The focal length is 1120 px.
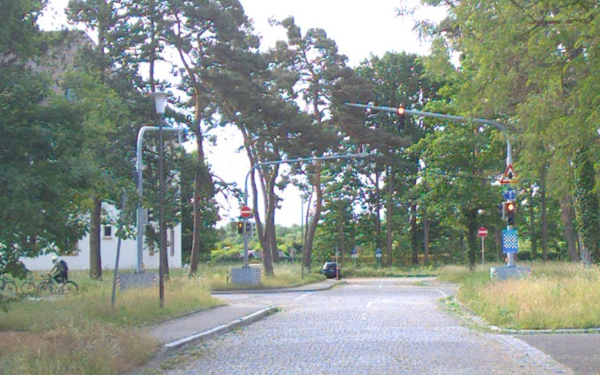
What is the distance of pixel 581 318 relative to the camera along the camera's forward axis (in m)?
23.7

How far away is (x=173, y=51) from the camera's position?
194ft

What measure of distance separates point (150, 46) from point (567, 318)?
38186 millimetres

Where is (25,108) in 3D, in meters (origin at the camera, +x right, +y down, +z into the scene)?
(-4.34, -1.18, 18.45)

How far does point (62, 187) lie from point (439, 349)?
259 inches

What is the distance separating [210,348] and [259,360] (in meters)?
3.35

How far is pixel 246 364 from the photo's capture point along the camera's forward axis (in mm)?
16659

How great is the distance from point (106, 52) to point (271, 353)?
4574 centimetres

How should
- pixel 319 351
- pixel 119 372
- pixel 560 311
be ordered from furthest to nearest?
1. pixel 560 311
2. pixel 319 351
3. pixel 119 372

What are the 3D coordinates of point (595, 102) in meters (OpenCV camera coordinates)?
(3.50, -0.97, 13.05)

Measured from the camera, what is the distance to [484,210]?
75889 mm

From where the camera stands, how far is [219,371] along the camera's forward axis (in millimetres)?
15978

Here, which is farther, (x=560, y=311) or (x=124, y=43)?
(x=124, y=43)

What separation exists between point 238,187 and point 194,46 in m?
10.0

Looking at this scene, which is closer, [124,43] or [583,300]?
[583,300]

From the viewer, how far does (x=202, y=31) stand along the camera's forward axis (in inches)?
2469

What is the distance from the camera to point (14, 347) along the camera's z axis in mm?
18488

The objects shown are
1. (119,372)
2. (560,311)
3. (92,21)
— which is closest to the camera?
(119,372)

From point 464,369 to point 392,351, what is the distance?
299 cm

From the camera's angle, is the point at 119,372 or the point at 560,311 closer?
the point at 119,372

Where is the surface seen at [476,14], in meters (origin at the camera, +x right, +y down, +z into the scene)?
(2.45, -2.28, 15.49)

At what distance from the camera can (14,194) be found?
16.8 m

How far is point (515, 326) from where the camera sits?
24.4 meters
